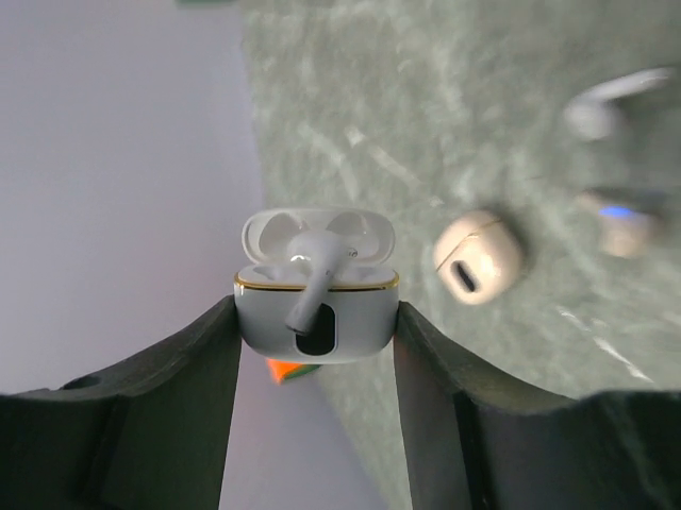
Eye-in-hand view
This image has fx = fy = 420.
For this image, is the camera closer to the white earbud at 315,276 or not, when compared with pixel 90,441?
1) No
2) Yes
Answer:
1
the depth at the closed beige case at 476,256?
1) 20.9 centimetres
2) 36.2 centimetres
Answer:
1
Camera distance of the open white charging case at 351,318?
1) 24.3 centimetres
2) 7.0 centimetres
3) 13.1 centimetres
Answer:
3
